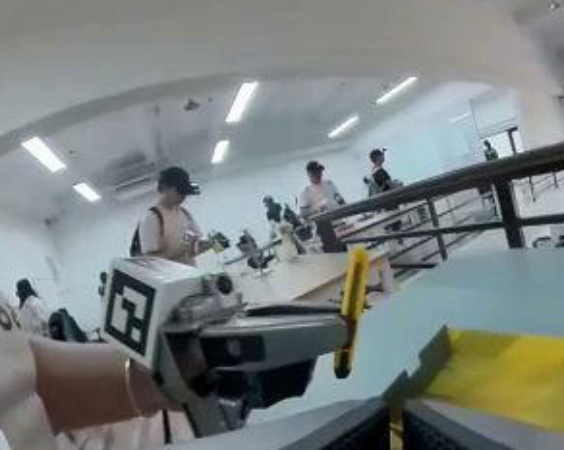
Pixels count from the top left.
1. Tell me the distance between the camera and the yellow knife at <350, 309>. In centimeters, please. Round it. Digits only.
21
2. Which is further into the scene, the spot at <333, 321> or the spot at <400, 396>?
spot at <400, 396>
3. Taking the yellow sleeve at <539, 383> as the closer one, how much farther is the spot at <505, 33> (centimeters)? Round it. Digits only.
313
